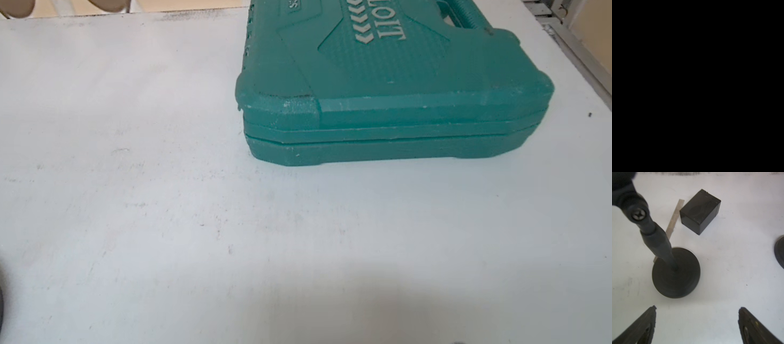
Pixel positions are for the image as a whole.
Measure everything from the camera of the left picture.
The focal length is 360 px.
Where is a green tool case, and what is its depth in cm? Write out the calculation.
Location: (386, 71)
Endpoints: (242, 57), (519, 44)
Size in pixels = √((519 − 242)² + (57 − 44)²) = 277 px
Real size ≈ 18.5 cm
Depth = focal length × real size ÷ size in pixels = 360 × 18.5 ÷ 277 = 24.0 cm
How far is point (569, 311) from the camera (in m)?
0.179
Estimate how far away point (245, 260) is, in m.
0.212
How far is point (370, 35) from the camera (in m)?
0.254
